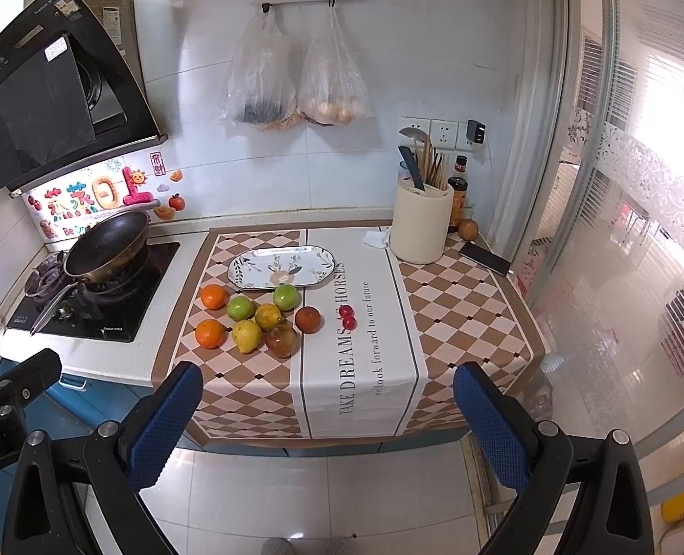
The range from the camera to the spot at (298, 321) is 621 millimetres.
As far as I can tell, the spot at (448, 103) is 717 millimetres from the camera.
The estimated depth of the spot at (202, 140) from the camera is 744 millimetres.
From the viewpoint of this photo, the spot at (329, 68) is 580 millimetres away.
